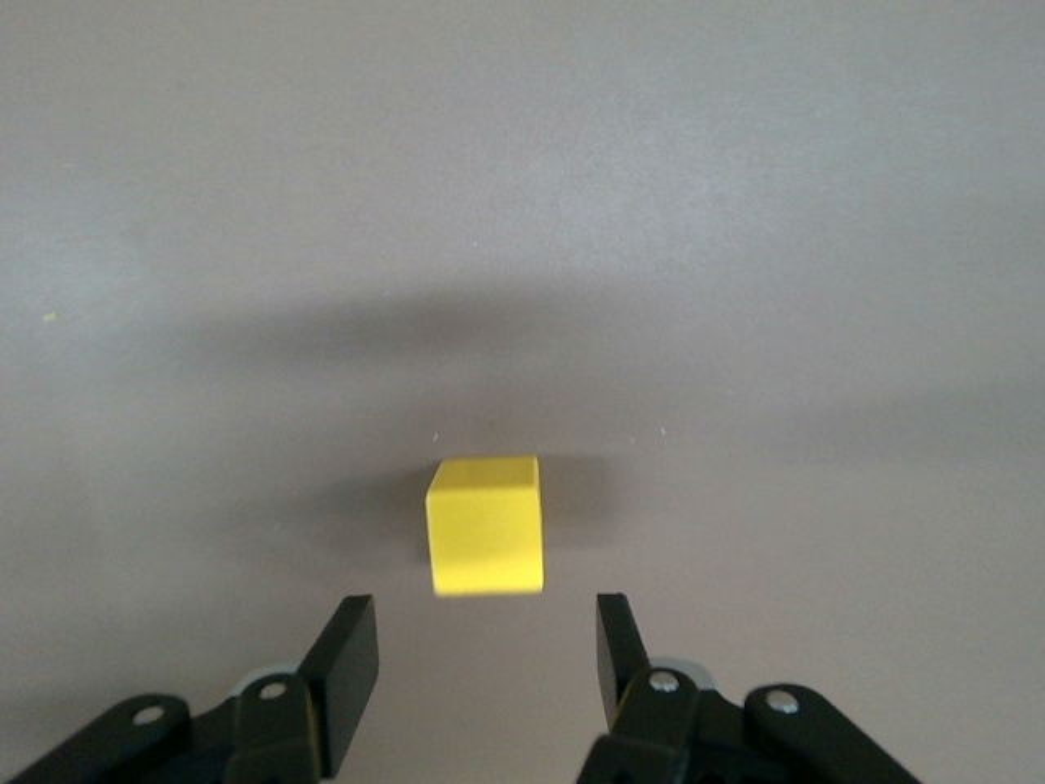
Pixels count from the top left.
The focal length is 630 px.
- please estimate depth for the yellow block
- 274 mm
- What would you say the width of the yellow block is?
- 50 mm
